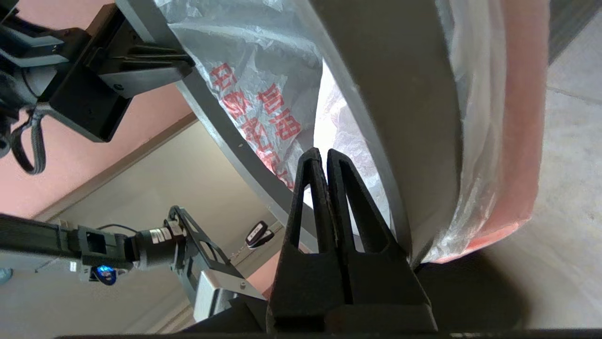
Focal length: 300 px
Q: What's the z-distance of the spot at x=153, y=128 from the camera?
A: Close to 74.7 cm.
Q: Of the two, the spot at x=500, y=312 and the spot at x=587, y=113, which one is farther back?
A: Looks like the spot at x=500, y=312.
Q: What's the depth of the spot at x=567, y=136 in this frame?
A: Around 29.8 cm.
Q: Q: distance between the spot at x=554, y=170 and the spot at x=538, y=215?
A: About 9.5 cm apart.
Q: The spot at x=570, y=65 and the spot at x=554, y=170: which is further from the camera?
A: The spot at x=554, y=170 lies farther out.
Q: I'd like the distance from the camera to the spot at x=538, y=215.
A: Close to 39.7 cm.
Q: Between the spot at x=567, y=136 and the spot at x=587, y=113, how far is it?
A: Around 3.2 cm, point to point.
